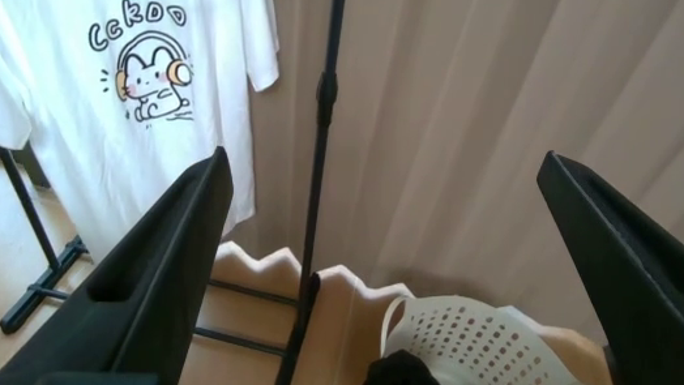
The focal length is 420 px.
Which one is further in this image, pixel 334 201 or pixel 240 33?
pixel 334 201

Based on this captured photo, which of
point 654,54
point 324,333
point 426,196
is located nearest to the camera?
point 654,54

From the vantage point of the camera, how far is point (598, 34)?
2.414ft

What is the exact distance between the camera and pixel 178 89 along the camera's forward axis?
84.3 centimetres

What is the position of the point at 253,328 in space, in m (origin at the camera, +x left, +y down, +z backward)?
(0.257, 0.399, -1.265)

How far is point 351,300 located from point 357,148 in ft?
1.84

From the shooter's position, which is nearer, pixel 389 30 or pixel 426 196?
pixel 389 30

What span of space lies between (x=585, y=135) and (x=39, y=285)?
1471 mm

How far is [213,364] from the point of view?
1.17m

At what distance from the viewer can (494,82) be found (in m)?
0.85

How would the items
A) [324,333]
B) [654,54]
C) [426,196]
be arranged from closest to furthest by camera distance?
[654,54], [426,196], [324,333]

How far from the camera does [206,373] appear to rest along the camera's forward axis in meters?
1.15

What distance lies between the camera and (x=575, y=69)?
0.79 metres

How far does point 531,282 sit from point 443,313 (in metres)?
0.37

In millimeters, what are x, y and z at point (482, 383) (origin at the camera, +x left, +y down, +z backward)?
(-388, 526, -1165)

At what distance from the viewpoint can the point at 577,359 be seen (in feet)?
4.38

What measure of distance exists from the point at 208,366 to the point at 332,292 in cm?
42.7

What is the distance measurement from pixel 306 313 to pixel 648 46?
3.257 ft

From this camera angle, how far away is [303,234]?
4.408 feet

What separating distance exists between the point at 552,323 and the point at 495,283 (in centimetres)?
28.0

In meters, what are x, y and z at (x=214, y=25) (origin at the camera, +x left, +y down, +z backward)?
(0.225, -0.297, -0.755)

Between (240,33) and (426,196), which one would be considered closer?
(240,33)

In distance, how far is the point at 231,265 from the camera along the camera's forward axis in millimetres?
1415
